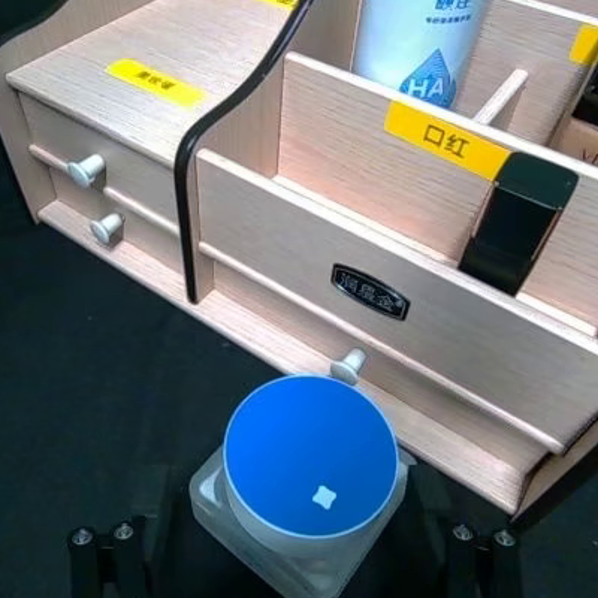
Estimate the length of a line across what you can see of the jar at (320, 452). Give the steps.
Physical size: about 6.9 cm
Edges: (246, 563), (361, 392)
Size in the image = sqrt((361 - 246)^2 + (563 - 392)^2) = 206 px
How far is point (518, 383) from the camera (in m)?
0.188
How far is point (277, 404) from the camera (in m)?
0.190
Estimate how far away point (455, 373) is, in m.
0.204
